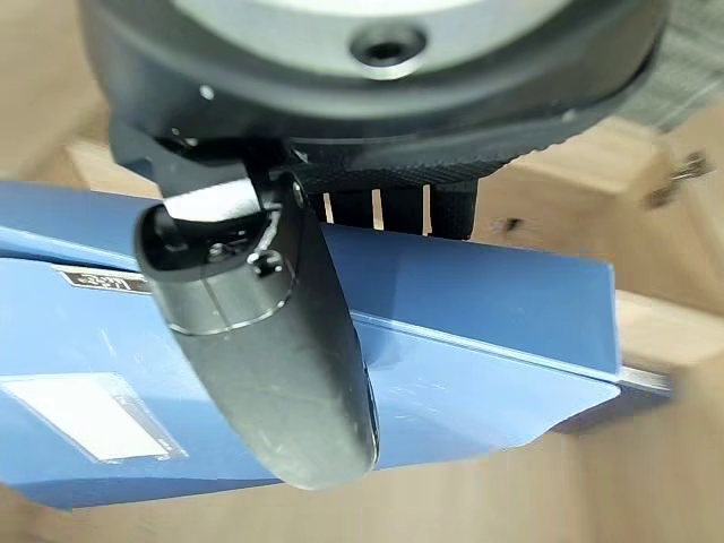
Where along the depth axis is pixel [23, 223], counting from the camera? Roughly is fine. Around 10 cm.
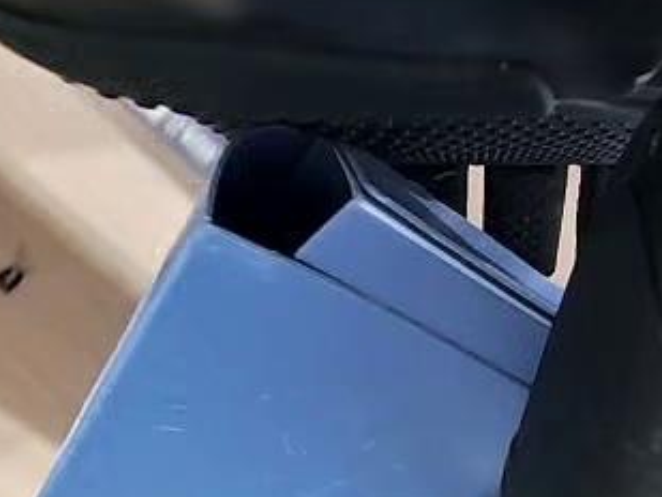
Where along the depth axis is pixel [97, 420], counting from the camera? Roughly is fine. Around 11 cm.
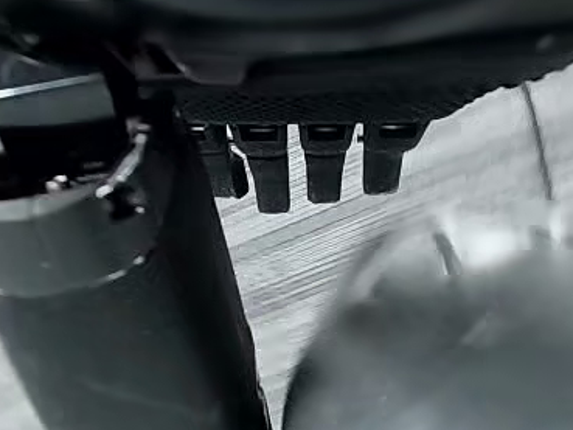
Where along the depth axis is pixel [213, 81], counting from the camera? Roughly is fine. Around 7 cm.
